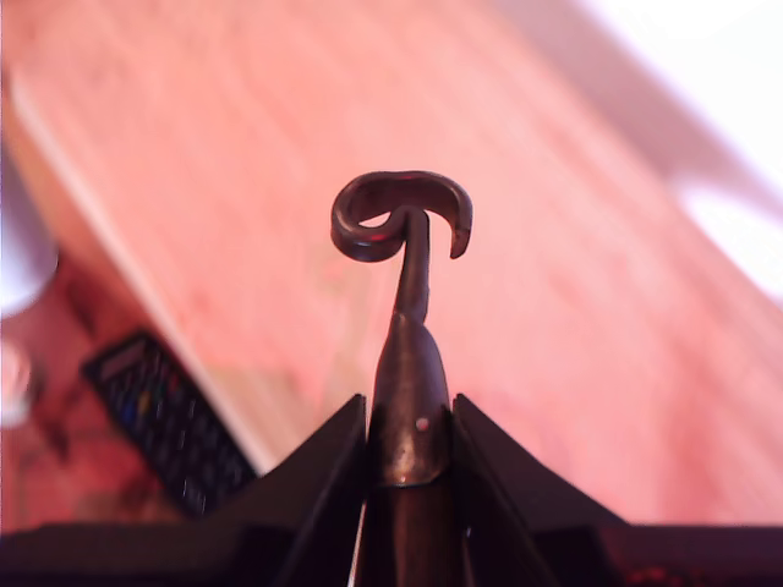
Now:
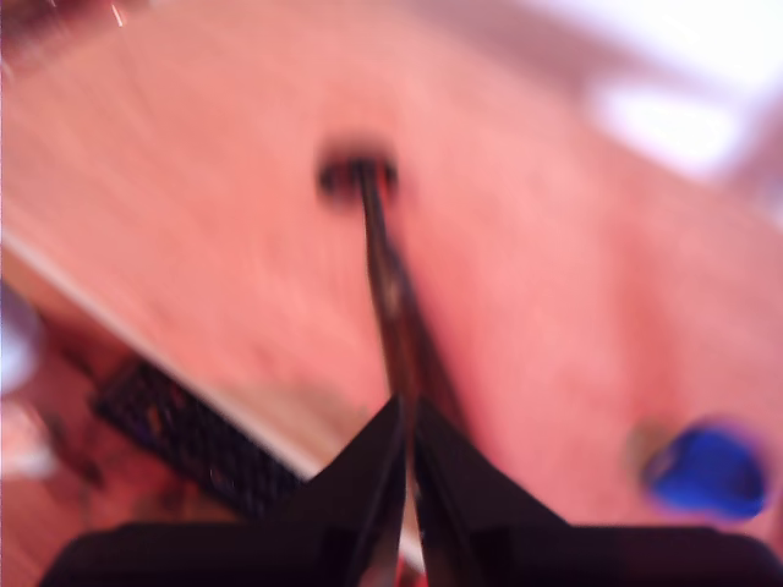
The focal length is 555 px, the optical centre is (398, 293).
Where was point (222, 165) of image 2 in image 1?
[297, 161]
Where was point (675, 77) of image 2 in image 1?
[766, 200]
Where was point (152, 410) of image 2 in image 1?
[145, 395]
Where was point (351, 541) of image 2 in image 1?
on the gripper
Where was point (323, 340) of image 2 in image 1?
[357, 374]
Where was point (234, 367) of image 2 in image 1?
[255, 378]
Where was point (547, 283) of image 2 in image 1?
[607, 378]
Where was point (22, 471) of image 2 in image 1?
out of view
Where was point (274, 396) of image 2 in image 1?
[290, 422]
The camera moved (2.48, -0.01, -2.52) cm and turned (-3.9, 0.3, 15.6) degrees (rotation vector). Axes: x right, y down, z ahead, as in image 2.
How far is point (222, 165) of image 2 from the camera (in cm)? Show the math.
Match in image 1: (297, 161)
Lens distortion: small
Corrected for the turn = (297, 161) rotated by (3.9, -0.3, -15.6) degrees = (255, 154)
Shift in x = 255 - 222 = 33 px
Pixels from centre = 255 - 398 = -143 px
Depth = (focal length * move right - pixels from centre * move ahead) / shift = (555 * 2.48 - (-143) * (-2.52)) / 33 = (1376.4 - 360.36) / 33 = 1016.04 / 33 = 30.8 cm
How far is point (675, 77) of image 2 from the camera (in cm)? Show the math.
Match in image 1: (766, 200)
Lens distortion: small
Corrected for the turn = (766, 200) rotated by (3.9, -0.3, -15.6) degrees = (725, 64)
Shift in x = 725 - 675 = 50 px
Pixels from centre = 725 - 398 = 327 px
Depth = (focal length * move right - pixels from centre * move ahead) / shift = (555 * 2.48 - 327 * (-2.52)) / 50 = (1376.4 - (-824.04)) / 50 = 2200.44 / 50 = 44.0 cm
